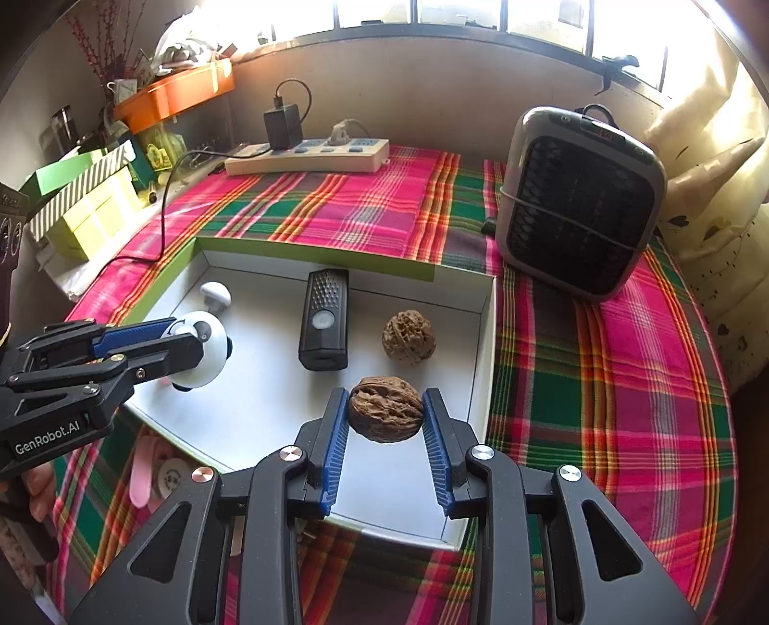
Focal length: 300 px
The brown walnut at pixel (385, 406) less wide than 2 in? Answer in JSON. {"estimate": true}
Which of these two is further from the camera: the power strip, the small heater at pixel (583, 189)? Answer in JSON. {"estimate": "power strip"}
